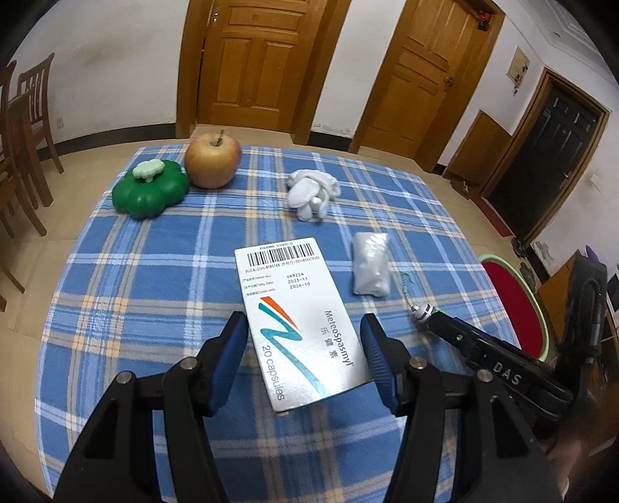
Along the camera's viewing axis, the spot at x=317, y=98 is 1396 millimeters out.
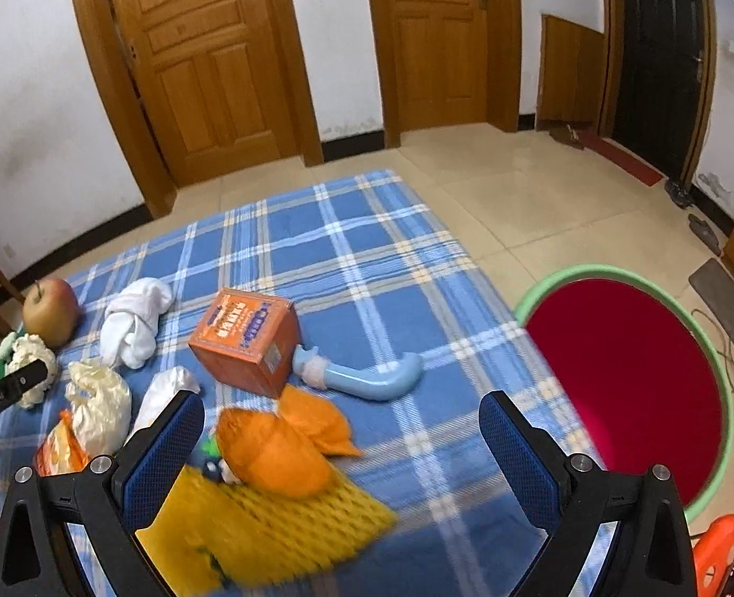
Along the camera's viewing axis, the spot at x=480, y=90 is 1797 millimeters out.
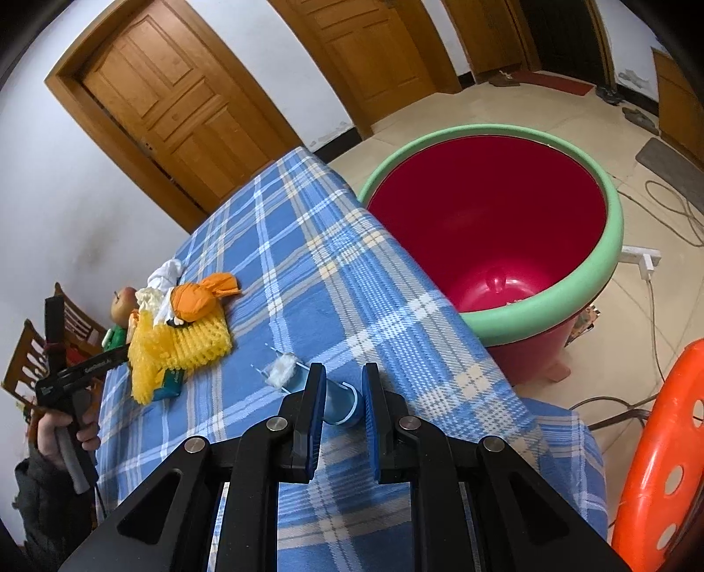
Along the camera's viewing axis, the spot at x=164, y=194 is 1404 millimeters out.
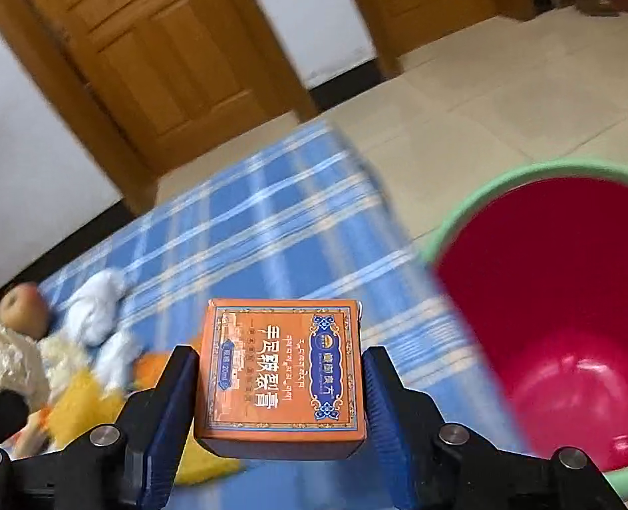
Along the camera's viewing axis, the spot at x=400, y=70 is 1765 millimeters out.
